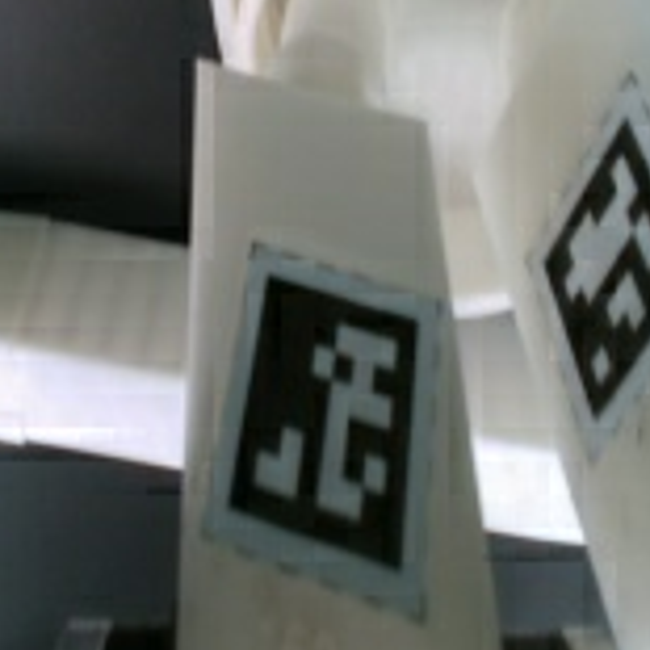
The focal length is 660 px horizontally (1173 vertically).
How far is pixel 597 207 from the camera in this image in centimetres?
10.2

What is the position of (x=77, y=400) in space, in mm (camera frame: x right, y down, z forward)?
(-62, 11, 164)

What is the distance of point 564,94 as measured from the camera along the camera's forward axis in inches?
4.44

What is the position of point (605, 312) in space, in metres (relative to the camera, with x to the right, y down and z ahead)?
(0.041, -0.001, 0.100)

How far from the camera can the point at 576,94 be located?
0.111 metres

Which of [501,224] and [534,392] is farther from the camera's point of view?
[534,392]

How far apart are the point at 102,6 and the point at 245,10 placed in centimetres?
6.1

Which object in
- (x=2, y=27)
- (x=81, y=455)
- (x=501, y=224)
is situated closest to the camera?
(x=501, y=224)

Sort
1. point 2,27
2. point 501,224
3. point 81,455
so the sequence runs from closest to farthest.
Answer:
point 501,224 < point 2,27 < point 81,455

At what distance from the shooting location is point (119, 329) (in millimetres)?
165

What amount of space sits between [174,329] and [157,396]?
0.036ft

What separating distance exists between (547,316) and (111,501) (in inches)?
6.80

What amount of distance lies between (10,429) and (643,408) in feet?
0.480

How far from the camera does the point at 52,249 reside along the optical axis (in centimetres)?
17.4

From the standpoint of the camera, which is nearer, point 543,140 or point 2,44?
point 543,140

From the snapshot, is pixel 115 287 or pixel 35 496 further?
pixel 35 496

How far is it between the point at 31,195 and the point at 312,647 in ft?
0.464

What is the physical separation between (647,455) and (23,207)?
0.157 m

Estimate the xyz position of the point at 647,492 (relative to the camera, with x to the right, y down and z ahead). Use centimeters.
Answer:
(4.3, 1.3, 9.2)

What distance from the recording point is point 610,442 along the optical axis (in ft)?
0.321

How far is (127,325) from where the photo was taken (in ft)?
0.544

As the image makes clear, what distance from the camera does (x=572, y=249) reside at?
0.099 metres

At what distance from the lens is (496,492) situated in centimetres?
17.4
